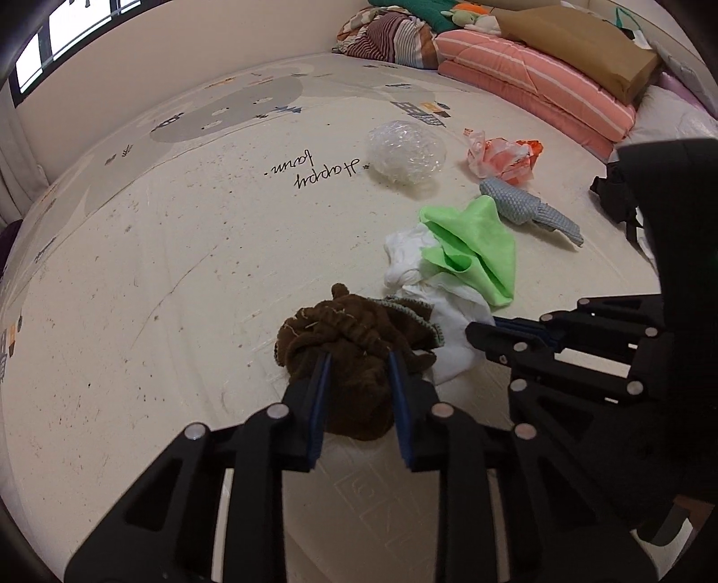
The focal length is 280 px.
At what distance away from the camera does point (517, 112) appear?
465mm

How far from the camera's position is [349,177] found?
275 mm

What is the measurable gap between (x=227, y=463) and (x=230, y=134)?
0.407m

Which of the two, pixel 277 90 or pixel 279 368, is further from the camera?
pixel 277 90

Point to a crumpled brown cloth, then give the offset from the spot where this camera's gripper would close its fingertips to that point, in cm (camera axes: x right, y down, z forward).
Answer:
[355, 341], offset (-0.2, -1.3, -1.4)

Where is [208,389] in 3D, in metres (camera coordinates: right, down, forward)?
(-0.102, 0.066, 0.156)

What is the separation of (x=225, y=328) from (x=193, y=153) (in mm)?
284

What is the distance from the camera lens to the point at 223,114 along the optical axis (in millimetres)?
430

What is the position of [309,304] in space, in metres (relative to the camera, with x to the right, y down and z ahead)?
(-0.036, 0.010, 0.193)

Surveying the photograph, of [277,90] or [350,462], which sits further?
[277,90]

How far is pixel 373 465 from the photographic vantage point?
0.137 metres

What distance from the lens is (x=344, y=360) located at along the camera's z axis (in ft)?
0.371

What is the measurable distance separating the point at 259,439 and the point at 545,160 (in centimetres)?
50.4

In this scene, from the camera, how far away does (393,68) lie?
0.657 m

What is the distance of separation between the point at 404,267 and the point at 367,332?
0.239 ft

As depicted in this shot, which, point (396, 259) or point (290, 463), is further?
point (396, 259)

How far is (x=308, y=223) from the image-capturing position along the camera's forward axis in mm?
237

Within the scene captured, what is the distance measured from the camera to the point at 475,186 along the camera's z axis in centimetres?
27.5
